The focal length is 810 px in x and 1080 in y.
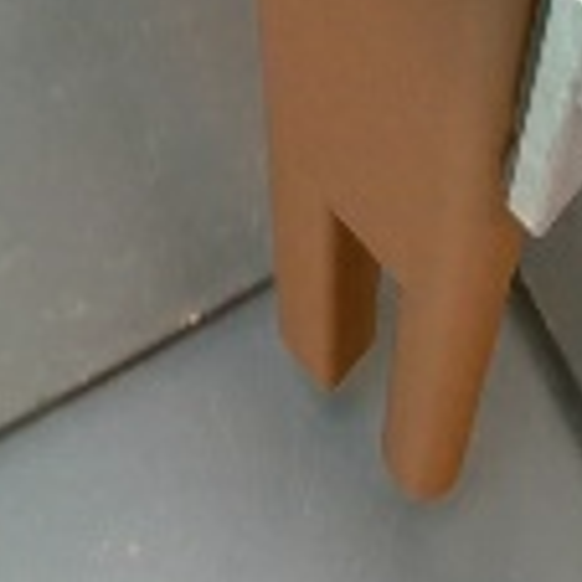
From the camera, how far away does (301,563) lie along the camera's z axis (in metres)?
0.25

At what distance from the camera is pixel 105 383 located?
0.28 m

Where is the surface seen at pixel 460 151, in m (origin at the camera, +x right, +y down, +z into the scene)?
(0.029, -0.018, 0.136)

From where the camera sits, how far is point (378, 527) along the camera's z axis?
257mm

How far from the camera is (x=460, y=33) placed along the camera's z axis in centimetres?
12.1

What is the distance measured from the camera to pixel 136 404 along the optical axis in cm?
27.6

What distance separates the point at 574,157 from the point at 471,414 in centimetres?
9.3

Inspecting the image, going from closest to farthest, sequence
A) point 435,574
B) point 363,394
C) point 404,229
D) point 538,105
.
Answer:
point 538,105 → point 404,229 → point 435,574 → point 363,394

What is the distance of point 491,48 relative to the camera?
0.12 m

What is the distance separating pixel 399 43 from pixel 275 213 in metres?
0.08

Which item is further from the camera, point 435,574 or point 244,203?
point 244,203

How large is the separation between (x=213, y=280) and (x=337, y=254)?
0.08 m

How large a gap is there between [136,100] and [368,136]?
120 mm

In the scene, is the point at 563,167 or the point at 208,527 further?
the point at 208,527

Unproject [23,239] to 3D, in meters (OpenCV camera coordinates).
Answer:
(-0.083, -0.012, 0.256)

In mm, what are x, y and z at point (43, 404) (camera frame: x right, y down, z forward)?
(-80, 27, 272)

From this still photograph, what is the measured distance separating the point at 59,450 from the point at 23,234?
0.180 feet

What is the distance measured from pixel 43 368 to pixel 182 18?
0.10 m

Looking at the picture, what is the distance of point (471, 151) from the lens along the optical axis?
0.443ft

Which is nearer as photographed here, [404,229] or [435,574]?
[404,229]

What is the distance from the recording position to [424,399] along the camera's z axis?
7.74 inches

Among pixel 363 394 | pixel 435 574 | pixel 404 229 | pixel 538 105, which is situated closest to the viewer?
pixel 538 105

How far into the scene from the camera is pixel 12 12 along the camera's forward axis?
9.51 inches
